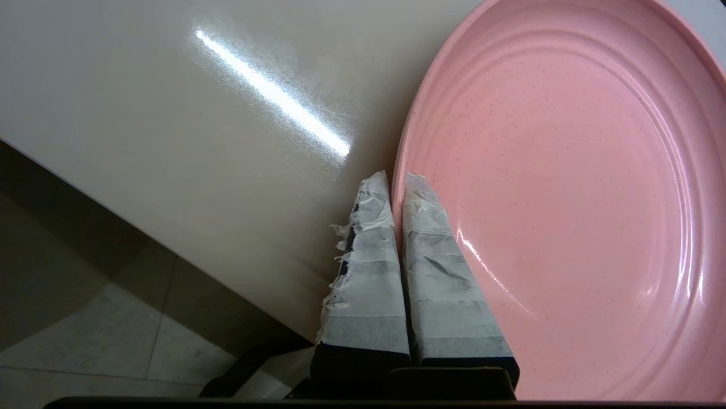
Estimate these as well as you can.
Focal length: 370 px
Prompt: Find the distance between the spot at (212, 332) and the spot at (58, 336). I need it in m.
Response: approximately 0.338m

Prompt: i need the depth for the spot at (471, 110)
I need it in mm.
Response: approximately 158mm

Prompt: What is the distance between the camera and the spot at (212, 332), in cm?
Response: approximately 95.2cm

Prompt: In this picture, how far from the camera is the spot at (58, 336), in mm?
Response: approximately 848mm

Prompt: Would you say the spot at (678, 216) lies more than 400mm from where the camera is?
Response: no

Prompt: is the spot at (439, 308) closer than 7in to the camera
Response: yes

